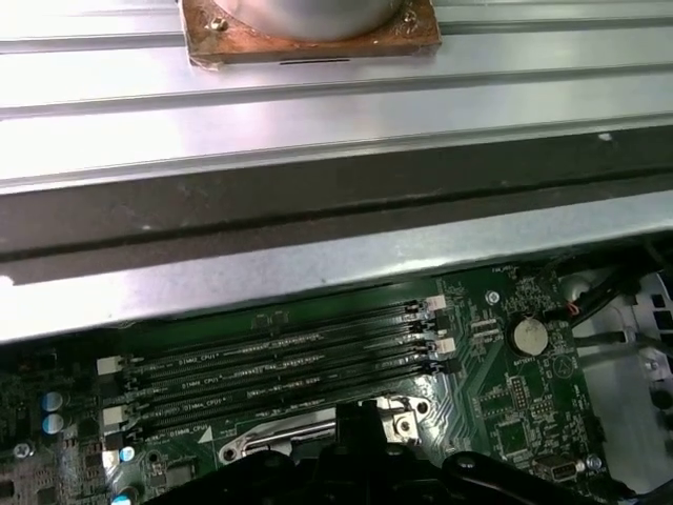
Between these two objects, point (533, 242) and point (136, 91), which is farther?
point (136, 91)

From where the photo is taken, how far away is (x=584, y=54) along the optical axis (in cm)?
29.8

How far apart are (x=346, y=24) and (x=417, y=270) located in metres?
0.23

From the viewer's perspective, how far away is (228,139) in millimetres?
238

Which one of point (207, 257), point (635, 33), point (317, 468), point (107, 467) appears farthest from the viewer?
point (635, 33)

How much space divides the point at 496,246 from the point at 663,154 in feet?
0.12

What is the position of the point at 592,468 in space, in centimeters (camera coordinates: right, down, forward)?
(13.6, 11.1, 21.7)

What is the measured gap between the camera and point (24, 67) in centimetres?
22.3

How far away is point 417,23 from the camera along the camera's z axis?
0.874 feet

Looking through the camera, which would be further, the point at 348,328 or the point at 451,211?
the point at 348,328

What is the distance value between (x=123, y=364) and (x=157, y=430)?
0.03 metres

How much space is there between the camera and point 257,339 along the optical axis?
197 mm

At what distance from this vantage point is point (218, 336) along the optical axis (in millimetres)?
195

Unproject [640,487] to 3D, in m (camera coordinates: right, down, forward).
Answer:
(0.174, 0.131, 0.235)

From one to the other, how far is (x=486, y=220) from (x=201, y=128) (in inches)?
8.22

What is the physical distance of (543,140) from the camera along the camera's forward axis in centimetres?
6.8

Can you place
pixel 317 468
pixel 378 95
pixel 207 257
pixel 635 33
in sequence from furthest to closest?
pixel 635 33 > pixel 378 95 > pixel 317 468 > pixel 207 257

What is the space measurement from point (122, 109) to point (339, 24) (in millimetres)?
134

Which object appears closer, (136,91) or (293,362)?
(293,362)

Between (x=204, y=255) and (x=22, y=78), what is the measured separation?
244 mm

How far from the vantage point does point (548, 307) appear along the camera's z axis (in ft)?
0.76

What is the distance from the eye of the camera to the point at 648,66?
0.31m

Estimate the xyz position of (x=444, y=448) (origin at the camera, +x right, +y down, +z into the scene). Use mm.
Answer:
(54, 95, 206)
